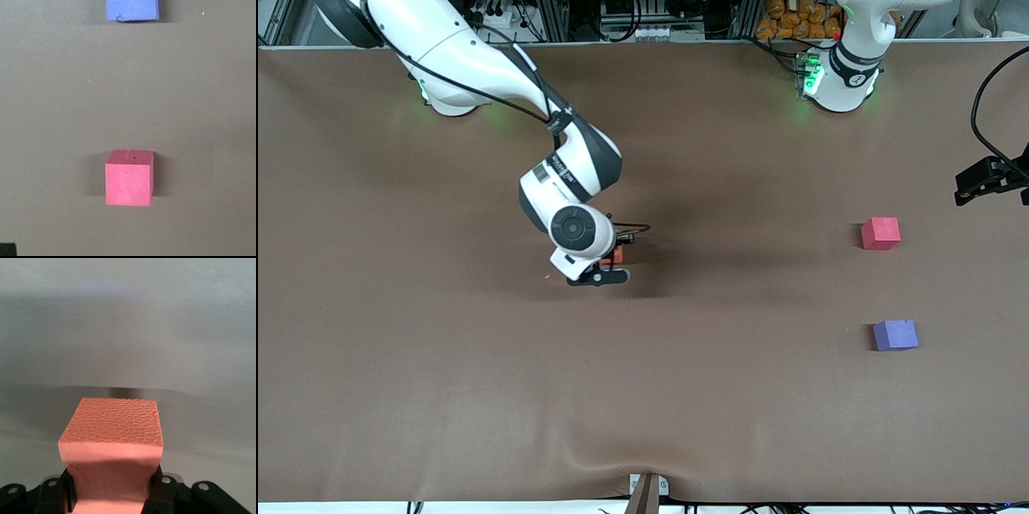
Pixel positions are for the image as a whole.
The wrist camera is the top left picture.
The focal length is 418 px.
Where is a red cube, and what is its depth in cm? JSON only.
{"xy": [128, 178], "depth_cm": 55.7}
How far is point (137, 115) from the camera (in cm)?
59.7
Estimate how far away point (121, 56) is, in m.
0.580
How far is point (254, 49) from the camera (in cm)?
57.1
